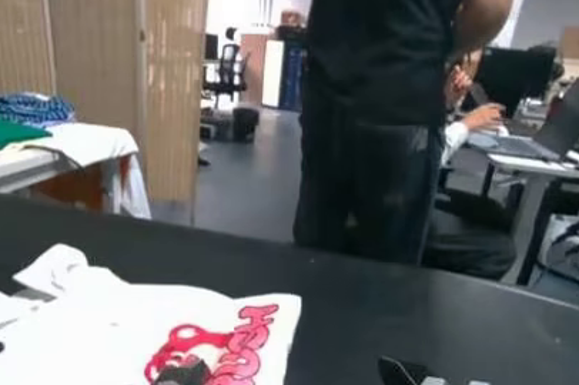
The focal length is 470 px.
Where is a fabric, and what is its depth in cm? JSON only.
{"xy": [371, 164], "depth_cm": 99.7}
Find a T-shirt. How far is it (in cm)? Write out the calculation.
Location: (380, 29)
Edge pixels: (310, 53), (447, 57)
Apparent size = √((447 - 310)² + (57 - 53)²) = 137 px
Actual size ≈ 27.5 cm
Distance = focal length × actual size / apparent size = 470 × 27.5 / 137 = 94.3 cm
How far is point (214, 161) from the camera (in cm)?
432.8
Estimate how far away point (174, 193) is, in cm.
281.3
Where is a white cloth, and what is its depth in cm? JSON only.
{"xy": [94, 330], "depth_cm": 38.6}
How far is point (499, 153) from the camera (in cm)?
139.5
